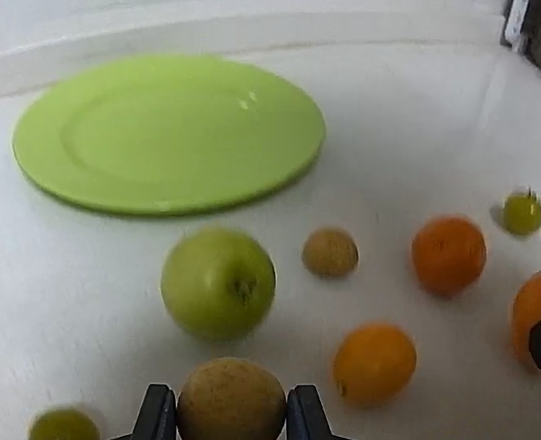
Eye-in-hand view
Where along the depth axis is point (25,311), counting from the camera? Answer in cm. 22.1 centimeters
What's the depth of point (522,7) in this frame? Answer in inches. 24.3 inches
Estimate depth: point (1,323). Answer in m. 0.213 meters
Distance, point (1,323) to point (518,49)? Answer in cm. 75.6 centimeters
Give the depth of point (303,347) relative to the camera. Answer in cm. 22.4 centimeters
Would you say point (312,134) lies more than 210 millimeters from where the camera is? yes
